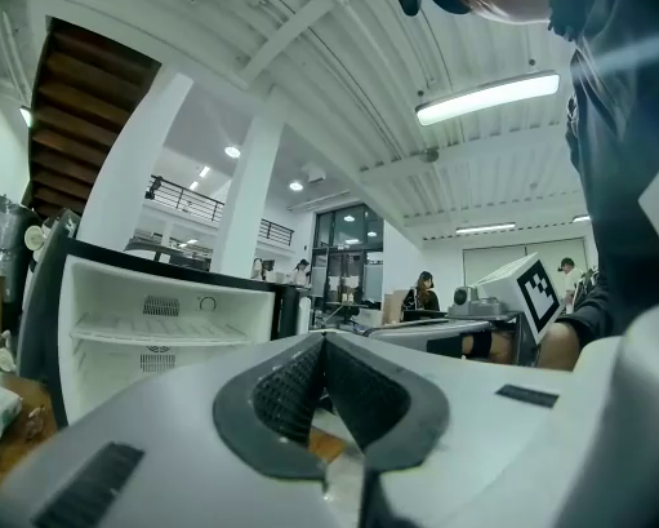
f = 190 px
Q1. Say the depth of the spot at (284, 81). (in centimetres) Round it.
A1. 128

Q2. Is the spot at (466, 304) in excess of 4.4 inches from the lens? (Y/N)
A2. Y.

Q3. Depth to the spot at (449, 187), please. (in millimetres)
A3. 2679

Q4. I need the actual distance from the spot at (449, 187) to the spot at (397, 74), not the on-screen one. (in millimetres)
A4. 2082

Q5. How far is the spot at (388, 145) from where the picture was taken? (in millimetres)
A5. 2019

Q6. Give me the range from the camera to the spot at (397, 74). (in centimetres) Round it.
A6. 112

